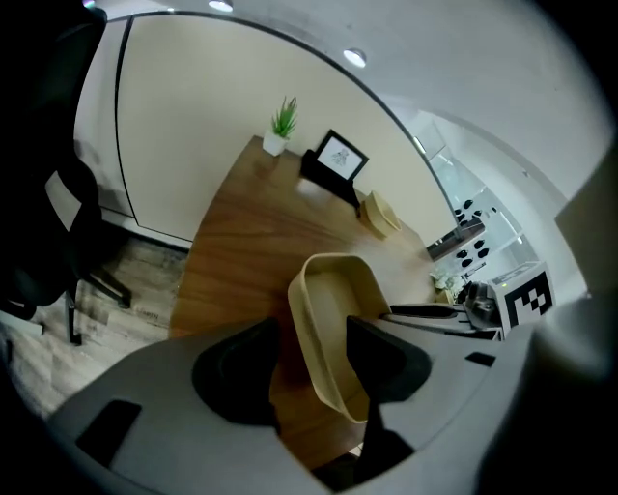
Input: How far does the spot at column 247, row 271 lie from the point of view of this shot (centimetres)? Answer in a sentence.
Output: In this image, the depth of the spot at column 247, row 271 is roughly 14.5 centimetres.
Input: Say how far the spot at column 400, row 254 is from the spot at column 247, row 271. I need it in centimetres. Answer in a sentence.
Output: Measured in 3D, the distance from the spot at column 400, row 254 to the spot at column 247, row 271 is 43.9 centimetres.
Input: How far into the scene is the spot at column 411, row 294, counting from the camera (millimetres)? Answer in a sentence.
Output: From where the picture was taken, the spot at column 411, row 294 is about 327 millimetres away.
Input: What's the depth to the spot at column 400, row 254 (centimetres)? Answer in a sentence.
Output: Along the camera's viewing axis, the spot at column 400, row 254 is 41.5 centimetres out.
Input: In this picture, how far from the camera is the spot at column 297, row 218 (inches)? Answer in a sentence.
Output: Relative to the camera, the spot at column 297, row 218 sits at a depth of 9.2 inches.
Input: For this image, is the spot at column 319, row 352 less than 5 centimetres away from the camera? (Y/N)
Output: N.
